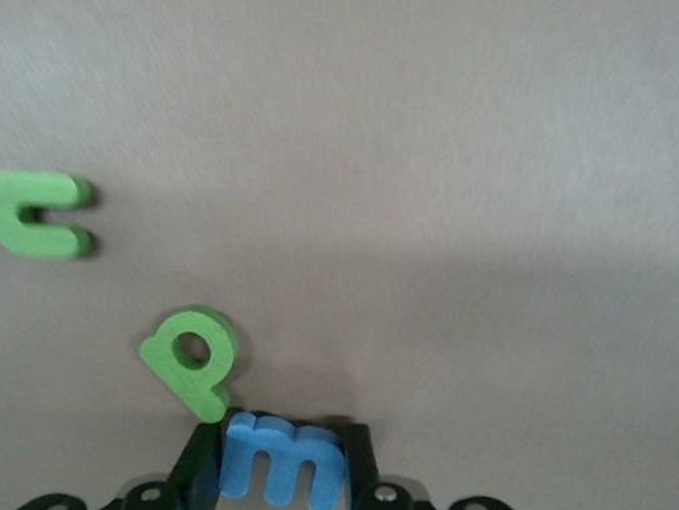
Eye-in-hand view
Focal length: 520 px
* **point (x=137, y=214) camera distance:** 0.15 m.
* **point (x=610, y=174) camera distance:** 0.15 m.
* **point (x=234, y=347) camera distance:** 0.15 m.
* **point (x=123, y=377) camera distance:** 0.15 m.
